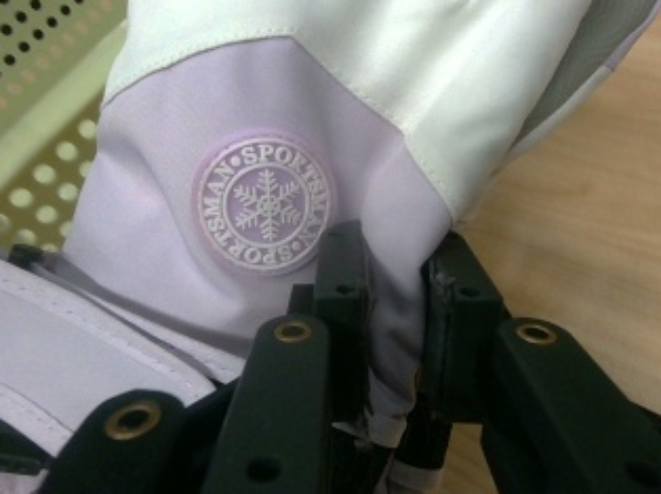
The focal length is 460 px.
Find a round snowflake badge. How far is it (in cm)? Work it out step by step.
Pixel: (266, 207)
Opposite edges: (198, 173), (322, 231)
Apparent size = √((322 - 198)² + (231 - 173)²) = 137 px
Real size ≈ 2.7 cm
Distance = focal length · real size / apparent size = 460 · 2.7 / 137 = 9.1 cm
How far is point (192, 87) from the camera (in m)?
0.085
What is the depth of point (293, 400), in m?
0.056
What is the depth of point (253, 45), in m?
0.082
